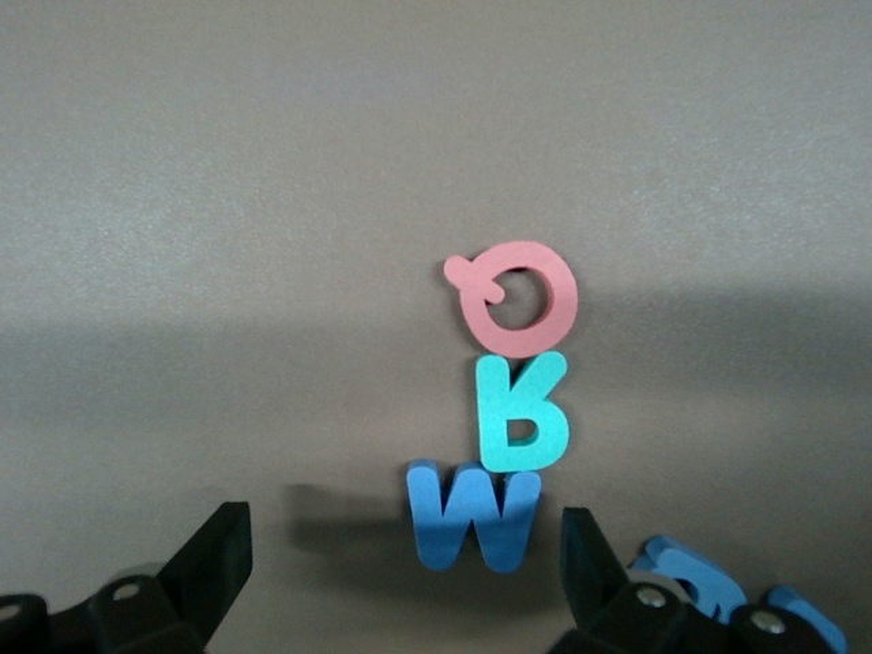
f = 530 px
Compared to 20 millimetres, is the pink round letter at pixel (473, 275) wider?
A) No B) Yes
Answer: B) Yes
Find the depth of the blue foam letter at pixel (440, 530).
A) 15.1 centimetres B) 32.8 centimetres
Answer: A) 15.1 centimetres
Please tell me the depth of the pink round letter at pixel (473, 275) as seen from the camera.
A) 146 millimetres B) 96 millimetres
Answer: A) 146 millimetres
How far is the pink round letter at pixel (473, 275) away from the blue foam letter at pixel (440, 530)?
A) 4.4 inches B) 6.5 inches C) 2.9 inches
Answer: C) 2.9 inches
